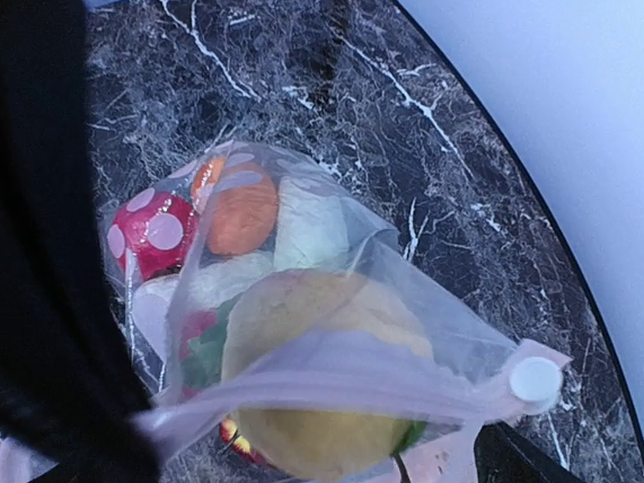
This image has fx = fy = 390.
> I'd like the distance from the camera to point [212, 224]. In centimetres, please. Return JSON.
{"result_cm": 26.6}
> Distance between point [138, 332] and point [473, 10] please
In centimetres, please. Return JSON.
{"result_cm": 55.5}
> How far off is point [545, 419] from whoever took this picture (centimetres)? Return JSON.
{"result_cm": 32.9}
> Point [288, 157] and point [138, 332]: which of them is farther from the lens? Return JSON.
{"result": "point [288, 157]"}
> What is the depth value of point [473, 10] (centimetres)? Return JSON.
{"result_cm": 44.1}
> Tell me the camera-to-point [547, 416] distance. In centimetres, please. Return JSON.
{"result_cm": 33.0}
